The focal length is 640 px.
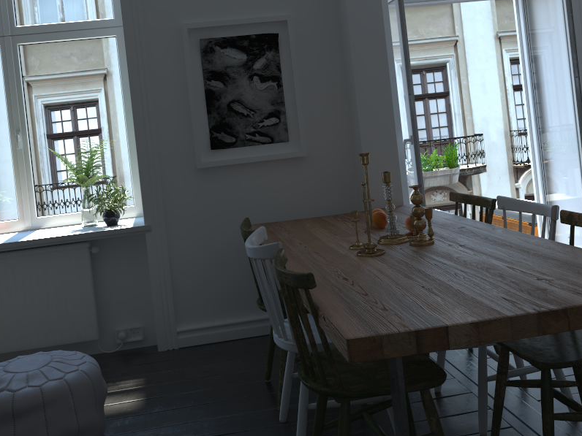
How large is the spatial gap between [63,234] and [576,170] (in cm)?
1266

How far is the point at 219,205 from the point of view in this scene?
398cm

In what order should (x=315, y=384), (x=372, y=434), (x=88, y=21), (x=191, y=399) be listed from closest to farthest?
(x=315, y=384)
(x=372, y=434)
(x=191, y=399)
(x=88, y=21)

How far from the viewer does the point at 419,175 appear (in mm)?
4077

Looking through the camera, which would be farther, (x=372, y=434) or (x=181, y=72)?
(x=181, y=72)

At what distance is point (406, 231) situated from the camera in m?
3.10

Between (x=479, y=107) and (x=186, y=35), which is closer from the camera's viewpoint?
(x=186, y=35)

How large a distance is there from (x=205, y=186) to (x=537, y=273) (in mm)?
2288

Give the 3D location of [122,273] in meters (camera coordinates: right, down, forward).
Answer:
(-1.05, 0.34, 4.04)

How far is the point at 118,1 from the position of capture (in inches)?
164

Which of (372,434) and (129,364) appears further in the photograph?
(129,364)

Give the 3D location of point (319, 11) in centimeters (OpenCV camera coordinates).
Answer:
(19, -130, 394)

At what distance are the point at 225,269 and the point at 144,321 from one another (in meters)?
0.61

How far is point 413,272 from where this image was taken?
2282 mm

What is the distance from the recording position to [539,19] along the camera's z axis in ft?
51.4

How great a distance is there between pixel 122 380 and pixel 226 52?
198cm

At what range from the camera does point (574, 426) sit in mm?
2644

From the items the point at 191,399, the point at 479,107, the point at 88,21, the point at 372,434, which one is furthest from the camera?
the point at 479,107

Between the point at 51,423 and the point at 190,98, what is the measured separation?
2.00 meters

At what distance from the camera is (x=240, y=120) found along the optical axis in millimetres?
3938

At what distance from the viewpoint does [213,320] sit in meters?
4.06

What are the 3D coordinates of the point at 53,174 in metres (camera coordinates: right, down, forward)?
(-1.59, -0.29, 4.25)

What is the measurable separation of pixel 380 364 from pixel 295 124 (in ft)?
6.84
